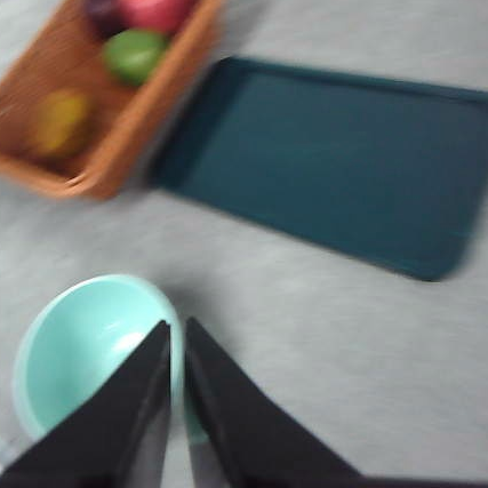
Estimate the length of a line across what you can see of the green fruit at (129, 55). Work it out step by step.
Physical size: about 5.1 cm
Edges: (118, 77), (144, 30)
Size in pixels = sqrt((144 - 118)^2 + (77 - 30)^2) = 54 px
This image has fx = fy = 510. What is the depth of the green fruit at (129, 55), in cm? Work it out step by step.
Distance from the camera = focal length * physical size / size in pixels = 510 * 5.1 / 54 = 48.2 cm
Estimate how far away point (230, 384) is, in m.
0.090
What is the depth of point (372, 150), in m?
0.411
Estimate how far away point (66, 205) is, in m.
0.509
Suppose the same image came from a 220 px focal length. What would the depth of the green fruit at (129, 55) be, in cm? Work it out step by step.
Distance from the camera = focal length * physical size / size in pixels = 220 * 5.1 / 54 = 20.8 cm
